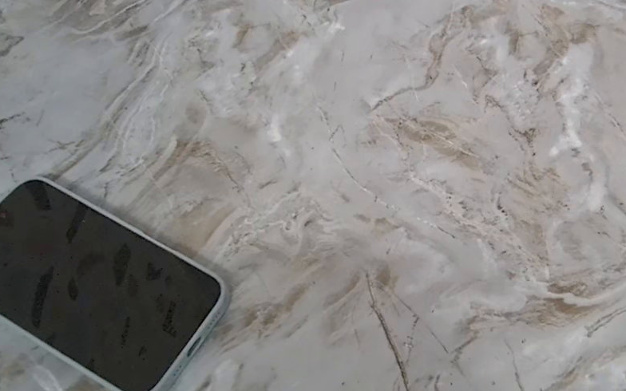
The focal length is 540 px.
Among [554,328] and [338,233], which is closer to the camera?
[554,328]

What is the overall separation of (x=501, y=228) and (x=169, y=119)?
0.767 feet

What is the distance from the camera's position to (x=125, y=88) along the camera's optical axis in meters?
0.43

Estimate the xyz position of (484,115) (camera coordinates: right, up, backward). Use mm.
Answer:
(121, 52, -367)

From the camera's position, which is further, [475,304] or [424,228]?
[424,228]

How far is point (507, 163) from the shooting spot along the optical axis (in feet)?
1.12

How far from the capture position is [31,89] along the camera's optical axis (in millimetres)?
441

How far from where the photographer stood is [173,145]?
0.39 metres

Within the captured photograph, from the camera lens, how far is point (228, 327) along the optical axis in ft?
1.04

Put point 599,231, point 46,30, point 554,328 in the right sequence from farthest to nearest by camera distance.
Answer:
point 46,30 → point 599,231 → point 554,328

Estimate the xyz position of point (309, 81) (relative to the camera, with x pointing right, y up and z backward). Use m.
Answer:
(0.002, 0.074, -0.407)

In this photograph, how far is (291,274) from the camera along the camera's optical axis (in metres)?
0.33

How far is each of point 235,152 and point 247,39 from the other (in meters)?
0.10

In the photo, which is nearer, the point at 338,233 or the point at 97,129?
the point at 338,233

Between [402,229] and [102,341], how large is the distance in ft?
0.56

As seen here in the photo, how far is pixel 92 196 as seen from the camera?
38.2cm

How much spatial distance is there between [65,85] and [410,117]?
23.9cm

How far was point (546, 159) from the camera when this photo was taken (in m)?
0.34

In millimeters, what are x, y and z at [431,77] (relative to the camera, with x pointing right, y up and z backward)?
(88, 79, -393)

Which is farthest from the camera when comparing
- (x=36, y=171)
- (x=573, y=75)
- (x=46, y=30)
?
(x=46, y=30)

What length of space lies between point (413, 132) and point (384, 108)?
0.03m

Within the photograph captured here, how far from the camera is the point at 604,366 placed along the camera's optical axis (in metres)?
0.26

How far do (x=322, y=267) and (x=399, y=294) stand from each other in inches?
1.91
